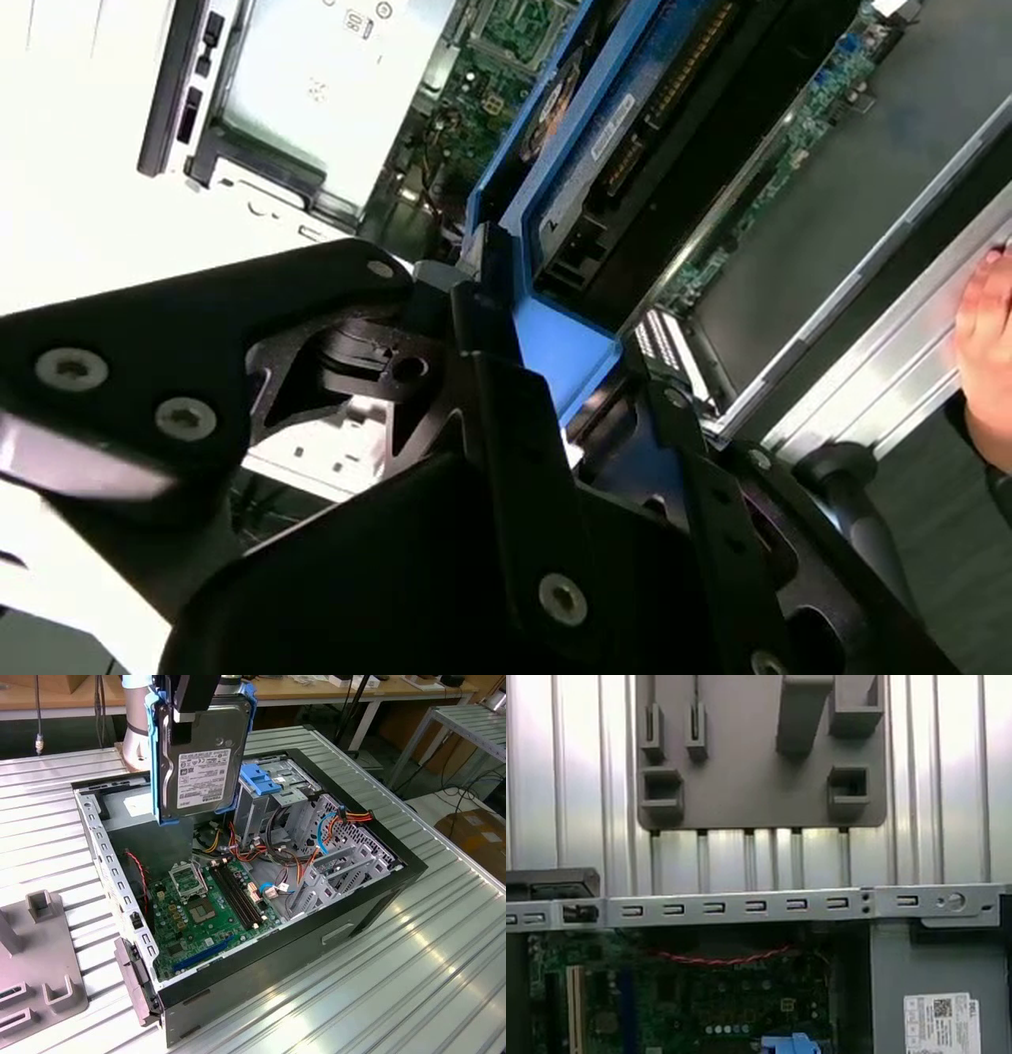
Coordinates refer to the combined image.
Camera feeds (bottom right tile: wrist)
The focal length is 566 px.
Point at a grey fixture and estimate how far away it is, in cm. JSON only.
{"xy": [764, 726], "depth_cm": 46.7}
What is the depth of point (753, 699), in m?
0.47
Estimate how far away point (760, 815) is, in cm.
46.8
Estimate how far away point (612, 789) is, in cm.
47.2
